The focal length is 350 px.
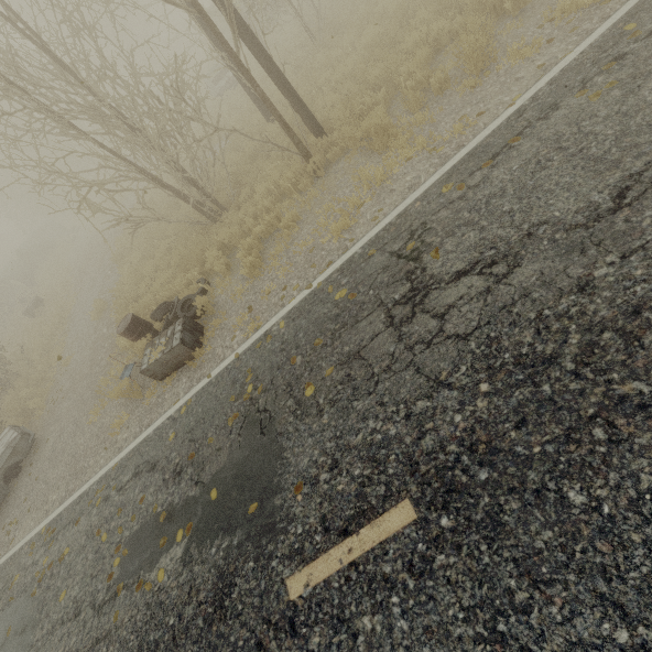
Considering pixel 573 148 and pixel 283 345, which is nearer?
pixel 573 148

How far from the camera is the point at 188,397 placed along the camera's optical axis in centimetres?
635

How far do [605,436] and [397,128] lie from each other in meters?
6.47

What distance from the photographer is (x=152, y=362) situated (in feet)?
23.3

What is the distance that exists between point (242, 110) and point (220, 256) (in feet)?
31.1

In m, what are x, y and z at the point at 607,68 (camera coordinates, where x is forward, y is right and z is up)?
(4.30, 3.42, 3.13)

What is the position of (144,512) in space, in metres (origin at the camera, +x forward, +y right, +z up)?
(5.35, -2.76, -2.84)

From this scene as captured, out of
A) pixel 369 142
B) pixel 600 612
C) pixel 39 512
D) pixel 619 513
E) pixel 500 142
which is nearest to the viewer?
pixel 600 612

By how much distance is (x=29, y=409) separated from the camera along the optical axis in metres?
12.6

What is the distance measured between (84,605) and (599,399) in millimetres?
6994

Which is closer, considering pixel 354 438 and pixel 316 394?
pixel 354 438

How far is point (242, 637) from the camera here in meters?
3.46

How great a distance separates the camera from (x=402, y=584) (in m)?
2.90

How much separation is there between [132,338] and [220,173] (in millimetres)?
6203

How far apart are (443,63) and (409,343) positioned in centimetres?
654

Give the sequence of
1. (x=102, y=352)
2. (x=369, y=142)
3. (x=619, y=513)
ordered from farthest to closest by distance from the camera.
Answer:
(x=102, y=352)
(x=369, y=142)
(x=619, y=513)

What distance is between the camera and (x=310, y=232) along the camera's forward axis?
6.98 m

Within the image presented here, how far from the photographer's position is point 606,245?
326cm

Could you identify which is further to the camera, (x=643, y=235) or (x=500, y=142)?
(x=500, y=142)

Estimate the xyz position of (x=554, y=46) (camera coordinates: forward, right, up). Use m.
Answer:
(5.41, 3.50, 4.28)

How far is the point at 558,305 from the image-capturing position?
10.7 feet

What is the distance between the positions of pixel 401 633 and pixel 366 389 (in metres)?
2.11

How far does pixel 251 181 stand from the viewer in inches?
396
